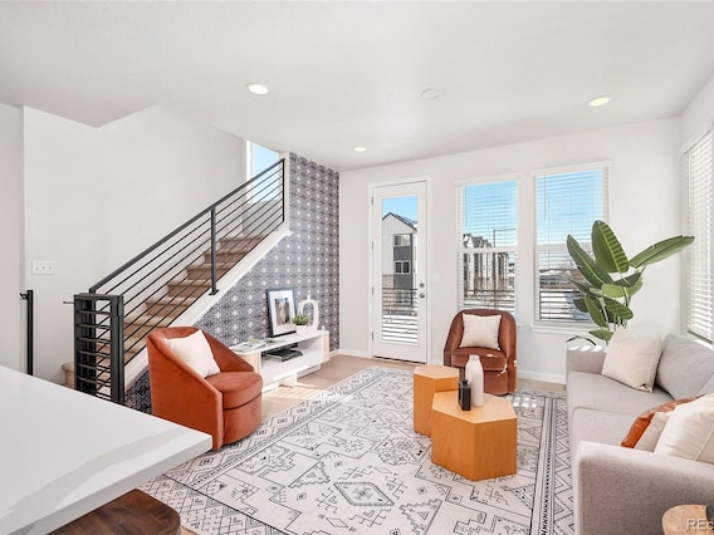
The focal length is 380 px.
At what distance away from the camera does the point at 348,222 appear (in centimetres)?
541

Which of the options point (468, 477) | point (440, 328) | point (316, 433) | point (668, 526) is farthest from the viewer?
point (440, 328)

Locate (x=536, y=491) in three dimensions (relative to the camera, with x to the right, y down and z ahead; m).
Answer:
(0.98, 1.22, 2.05)

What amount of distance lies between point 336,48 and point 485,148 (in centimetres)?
263

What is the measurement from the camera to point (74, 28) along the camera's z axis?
2.21 m

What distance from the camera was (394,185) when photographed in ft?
16.6

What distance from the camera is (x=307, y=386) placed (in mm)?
3967

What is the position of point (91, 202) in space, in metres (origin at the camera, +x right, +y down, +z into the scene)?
(-2.74, -0.67, 3.99)

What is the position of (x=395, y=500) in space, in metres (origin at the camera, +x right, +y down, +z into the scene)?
(0.20, 1.23, 2.01)

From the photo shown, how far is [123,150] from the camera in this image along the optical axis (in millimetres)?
4298

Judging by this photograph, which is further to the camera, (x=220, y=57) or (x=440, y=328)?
(x=440, y=328)

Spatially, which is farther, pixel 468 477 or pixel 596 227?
pixel 596 227

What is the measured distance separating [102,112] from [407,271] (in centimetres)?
360

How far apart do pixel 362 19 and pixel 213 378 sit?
2.57 metres

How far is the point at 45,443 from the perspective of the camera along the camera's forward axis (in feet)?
2.47

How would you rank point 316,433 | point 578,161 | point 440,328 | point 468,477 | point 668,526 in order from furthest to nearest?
point 440,328, point 578,161, point 316,433, point 468,477, point 668,526

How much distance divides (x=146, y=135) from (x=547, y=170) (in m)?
4.59

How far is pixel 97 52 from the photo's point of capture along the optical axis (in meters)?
2.44

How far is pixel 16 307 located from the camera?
325cm

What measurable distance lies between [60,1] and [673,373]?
4074 millimetres

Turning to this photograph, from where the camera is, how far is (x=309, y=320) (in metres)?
4.75

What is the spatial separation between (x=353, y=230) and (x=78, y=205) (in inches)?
123

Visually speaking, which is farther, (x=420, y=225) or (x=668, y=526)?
(x=420, y=225)
